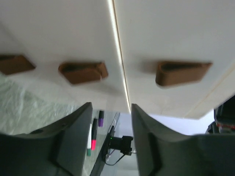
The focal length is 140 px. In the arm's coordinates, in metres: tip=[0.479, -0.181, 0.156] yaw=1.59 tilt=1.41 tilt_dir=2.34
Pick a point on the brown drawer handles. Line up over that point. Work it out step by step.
Brown drawer handles: at (83, 72)
Spot straight below the gripper: (4, 98)
Offset right in the image ~ -0.032 m, ignoring height (the point only appears right of the landing spot because of the viewpoint)
Offset up in the image ~ 0.036 m
Image right, in the arm's axes = (cos(yaw), sin(yaw)) = (cos(1.59), sin(1.59)) = (-0.019, 1.000)
Image up, in the arm's axes = (-sin(yaw), cos(yaw)) = (-1.000, -0.019)
Move = offset right * image right + offset up * image up = -0.032 * (-0.019, 1.000) + 0.036 * (-1.000, -0.019) = (-0.035, -0.033) m
Target = tip + move = (0.479, -0.181) + (-0.035, -0.033) = (0.444, -0.214) m
Length of the move = sqrt((-0.035)**2 + (-0.033)**2) = 0.048 m
Already lined up (within 0.02 m)? 0.048 >= 0.02, so no
